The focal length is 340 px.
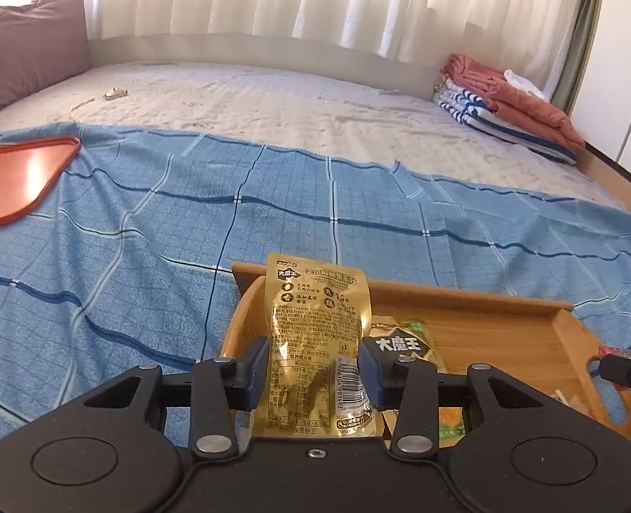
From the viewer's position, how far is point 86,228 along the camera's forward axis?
0.939 ft

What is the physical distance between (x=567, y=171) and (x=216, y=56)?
55.00 inches

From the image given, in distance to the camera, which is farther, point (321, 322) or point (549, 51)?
point (549, 51)

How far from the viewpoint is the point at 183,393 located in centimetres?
9.0

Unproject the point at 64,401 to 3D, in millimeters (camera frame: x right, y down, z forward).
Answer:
(-157, 89, 156)

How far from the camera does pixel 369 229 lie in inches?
14.44

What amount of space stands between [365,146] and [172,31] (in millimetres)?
1037

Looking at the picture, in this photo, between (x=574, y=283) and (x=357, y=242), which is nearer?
(x=357, y=242)

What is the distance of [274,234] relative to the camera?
1.085ft

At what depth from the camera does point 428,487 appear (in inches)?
1.85

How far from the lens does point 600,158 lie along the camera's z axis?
37.13 inches

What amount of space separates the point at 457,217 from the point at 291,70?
3.577 ft

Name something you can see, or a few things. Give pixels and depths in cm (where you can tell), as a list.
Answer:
- blue checked blanket (112, 247): 27.2 cm
- orange tray (2, 179)
- pale mattress (272, 106): 74.7 cm
- mauve pillow (20, 50)
- gold snack pouch (315, 339): 15.7 cm
- green-and-gold packet (403, 344): 24.1 cm

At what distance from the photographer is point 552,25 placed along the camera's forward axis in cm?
101.6

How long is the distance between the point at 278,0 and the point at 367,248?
46.82 inches

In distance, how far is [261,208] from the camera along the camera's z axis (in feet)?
1.155

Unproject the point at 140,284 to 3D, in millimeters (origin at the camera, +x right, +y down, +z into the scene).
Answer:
(-139, 22, 247)

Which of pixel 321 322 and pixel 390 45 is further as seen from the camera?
pixel 390 45
